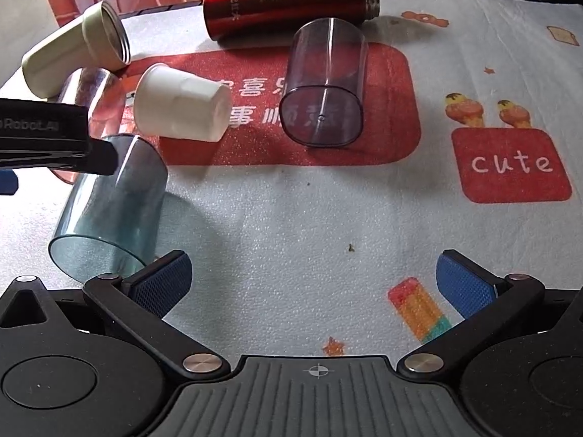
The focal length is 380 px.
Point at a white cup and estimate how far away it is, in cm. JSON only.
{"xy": [176, 104], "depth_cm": 27.8}
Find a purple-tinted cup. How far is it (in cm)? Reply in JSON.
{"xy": [322, 102], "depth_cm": 26.2}
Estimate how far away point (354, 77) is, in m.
0.263
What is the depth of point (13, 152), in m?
0.121
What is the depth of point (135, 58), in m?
0.434
